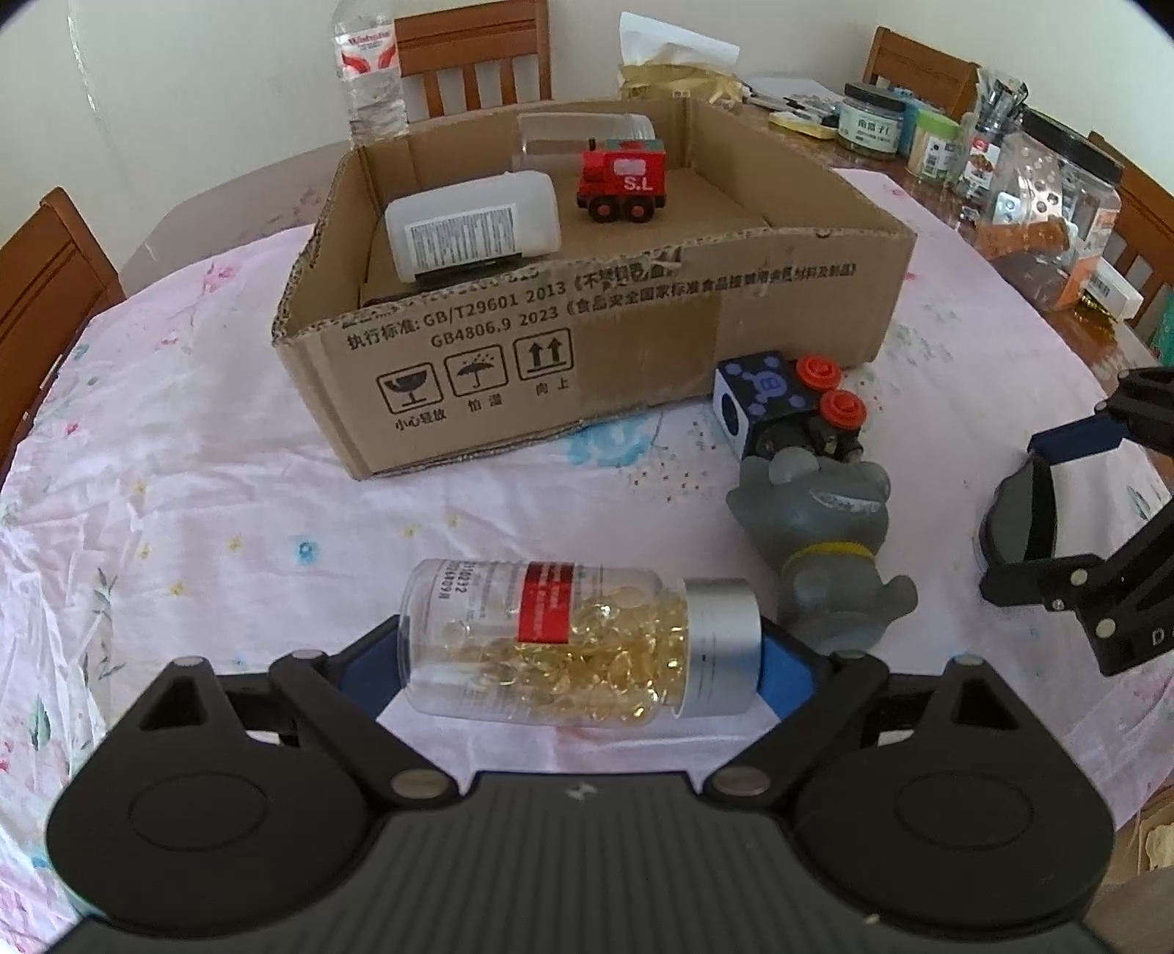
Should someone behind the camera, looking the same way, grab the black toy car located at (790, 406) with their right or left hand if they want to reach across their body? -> left
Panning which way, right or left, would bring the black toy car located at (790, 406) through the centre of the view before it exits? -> right
